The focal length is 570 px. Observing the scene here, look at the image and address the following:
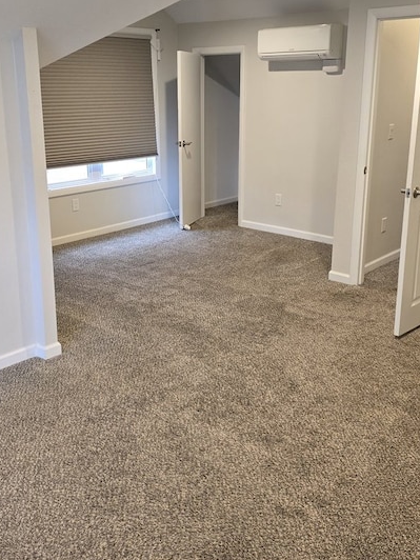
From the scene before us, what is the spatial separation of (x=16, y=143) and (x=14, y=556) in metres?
2.03

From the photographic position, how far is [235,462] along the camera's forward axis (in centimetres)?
248

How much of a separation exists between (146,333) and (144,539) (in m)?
1.74

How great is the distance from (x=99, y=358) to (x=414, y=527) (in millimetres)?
1912

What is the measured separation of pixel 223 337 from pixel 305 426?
3.38 feet

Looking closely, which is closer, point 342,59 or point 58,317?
point 58,317

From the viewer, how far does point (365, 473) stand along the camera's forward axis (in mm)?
2417

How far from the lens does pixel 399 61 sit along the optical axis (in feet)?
14.5

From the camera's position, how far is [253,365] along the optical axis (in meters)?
3.29

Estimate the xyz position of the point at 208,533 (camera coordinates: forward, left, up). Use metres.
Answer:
(2.11, 0.00, -0.90)

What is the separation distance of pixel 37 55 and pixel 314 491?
248 centimetres

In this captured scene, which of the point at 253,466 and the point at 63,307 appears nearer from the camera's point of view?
the point at 253,466

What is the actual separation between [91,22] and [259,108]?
306 centimetres

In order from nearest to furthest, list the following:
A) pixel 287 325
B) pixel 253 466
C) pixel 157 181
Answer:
pixel 253 466 < pixel 287 325 < pixel 157 181

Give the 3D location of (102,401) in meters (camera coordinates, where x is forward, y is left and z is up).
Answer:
(2.96, 0.55, -0.61)

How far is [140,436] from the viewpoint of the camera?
267 cm

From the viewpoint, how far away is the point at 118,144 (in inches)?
235

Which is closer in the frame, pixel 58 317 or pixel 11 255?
pixel 11 255

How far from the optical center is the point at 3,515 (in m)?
2.19

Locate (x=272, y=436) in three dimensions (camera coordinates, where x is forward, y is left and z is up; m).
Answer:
(2.66, -0.28, -0.70)

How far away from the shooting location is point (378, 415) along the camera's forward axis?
2.82 m

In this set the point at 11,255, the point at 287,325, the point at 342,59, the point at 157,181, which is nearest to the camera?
the point at 11,255

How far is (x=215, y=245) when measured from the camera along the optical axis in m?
5.65
